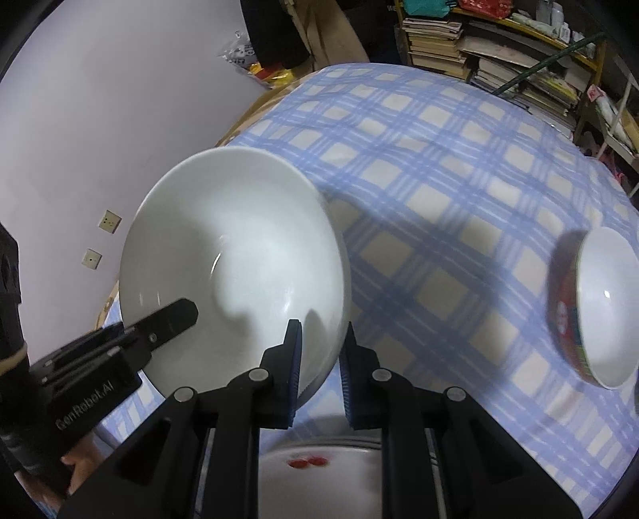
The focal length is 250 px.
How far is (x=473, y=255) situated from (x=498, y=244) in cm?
2.4

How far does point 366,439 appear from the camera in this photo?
0.407 feet

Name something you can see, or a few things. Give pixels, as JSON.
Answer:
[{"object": "red-patterned small bowl", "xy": [595, 308]}]

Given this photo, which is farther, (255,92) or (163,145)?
(255,92)

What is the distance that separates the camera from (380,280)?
0.172 meters

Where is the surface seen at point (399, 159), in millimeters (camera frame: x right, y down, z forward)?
(75, -98, 204)

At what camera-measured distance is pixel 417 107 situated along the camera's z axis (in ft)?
0.717

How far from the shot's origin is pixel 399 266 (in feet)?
0.558

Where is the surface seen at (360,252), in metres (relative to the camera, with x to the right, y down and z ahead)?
(0.031, -0.009, 0.183)

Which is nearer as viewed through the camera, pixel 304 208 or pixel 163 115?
pixel 304 208

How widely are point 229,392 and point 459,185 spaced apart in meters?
0.214

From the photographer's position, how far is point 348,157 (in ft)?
0.726

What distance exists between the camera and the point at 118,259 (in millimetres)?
883

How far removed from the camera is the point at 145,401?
207 mm

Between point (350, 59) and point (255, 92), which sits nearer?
point (350, 59)

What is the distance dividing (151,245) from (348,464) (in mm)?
200

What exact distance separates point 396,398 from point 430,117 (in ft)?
0.863

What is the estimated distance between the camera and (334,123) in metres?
0.245
